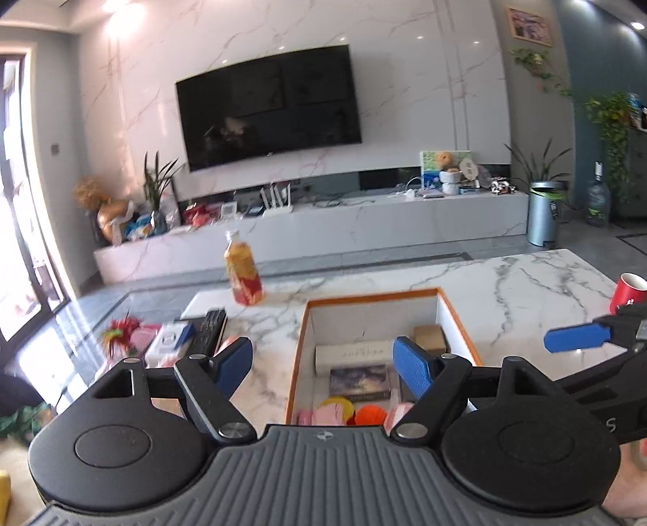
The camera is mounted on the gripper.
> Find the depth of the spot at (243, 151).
1.84 metres or so.
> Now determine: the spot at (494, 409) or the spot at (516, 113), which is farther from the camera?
the spot at (516, 113)
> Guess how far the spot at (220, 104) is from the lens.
The spot at (220, 104) sits about 1.69 metres away.
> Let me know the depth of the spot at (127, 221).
Close to 1.99 metres.
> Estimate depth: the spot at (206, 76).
Approximately 1.60 metres.
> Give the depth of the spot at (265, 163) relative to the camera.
I'd say 1.95 metres.
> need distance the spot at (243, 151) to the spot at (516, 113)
I get 2.02 metres.
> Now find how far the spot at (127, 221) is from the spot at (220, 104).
It's about 1.16 metres.
